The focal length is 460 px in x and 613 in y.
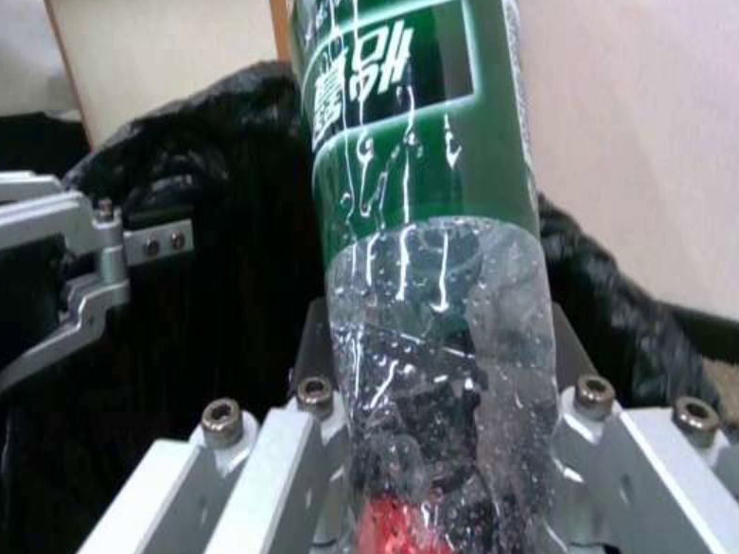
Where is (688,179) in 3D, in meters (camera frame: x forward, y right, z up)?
(0.531, 0.377, 0.087)

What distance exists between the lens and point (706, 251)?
544 millimetres

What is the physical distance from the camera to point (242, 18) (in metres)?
0.322

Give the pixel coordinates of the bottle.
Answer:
(423,148)

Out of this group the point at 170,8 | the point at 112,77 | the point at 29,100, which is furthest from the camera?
the point at 29,100

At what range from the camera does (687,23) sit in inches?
19.09

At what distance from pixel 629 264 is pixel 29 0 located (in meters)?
0.756

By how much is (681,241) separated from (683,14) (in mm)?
199

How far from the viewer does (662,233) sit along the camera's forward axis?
22.39 inches

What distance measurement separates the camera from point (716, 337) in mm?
560

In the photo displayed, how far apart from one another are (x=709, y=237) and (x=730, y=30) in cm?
17.5

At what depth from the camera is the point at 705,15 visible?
1.550 ft

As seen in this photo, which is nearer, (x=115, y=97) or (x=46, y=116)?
(x=115, y=97)

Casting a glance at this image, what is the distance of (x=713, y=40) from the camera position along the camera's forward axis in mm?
475

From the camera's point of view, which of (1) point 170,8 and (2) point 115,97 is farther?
(2) point 115,97

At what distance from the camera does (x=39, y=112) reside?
58.9 centimetres

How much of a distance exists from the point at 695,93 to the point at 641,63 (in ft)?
0.205

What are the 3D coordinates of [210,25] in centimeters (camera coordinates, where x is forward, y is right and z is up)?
(34.1, -11.4, 13.7)
